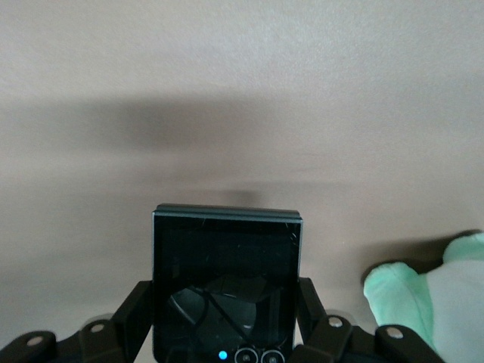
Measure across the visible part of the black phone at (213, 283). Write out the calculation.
Real size ≈ 7.1 cm
Opposite edges: (153, 283), (296, 283)
Size in the image = 296 - 153 = 143 px
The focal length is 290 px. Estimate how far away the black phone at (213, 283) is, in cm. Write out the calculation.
Depth = focal length · real size / size in the image = 290 · 7.1 / 143 = 14.4 cm
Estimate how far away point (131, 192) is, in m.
0.19
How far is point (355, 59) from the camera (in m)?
0.17
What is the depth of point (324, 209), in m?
0.20
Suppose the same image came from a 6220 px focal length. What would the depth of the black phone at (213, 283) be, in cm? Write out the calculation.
Depth = focal length · real size / size in the image = 6220 · 7.1 / 143 = 308.8 cm
